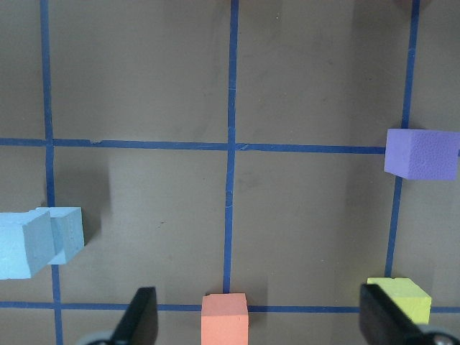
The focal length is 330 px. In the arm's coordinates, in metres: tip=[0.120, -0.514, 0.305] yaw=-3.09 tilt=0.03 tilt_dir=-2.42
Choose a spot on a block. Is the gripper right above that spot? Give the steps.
Block: pixel (224, 312)
Going straight down, the gripper lands at: (235, 194)
Gap right in the picture ≈ -0.019 m
Gap up in the picture ≈ -0.151 m
Picture right, in the arm's axes = (cos(yaw), sin(yaw)) = (cos(-3.09), sin(-3.09)) = (-0.999, -0.052)
Picture up, in the arm's axes = (-sin(yaw), cos(yaw)) = (0.052, -0.999)
Move = gap right × picture right + gap up × picture up = -0.019 × (-0.999, -0.052) + (-0.151) × (0.052, -0.999) = (0.011, 0.152) m
Target = tip + move = (0.120, -0.514) + (0.011, 0.152) = (0.131, -0.362) m
Distance to move = √(0.011² + 0.152²) = 0.152 m
Lined up (within 0.02 m)? 0.152 ≥ 0.02, so no
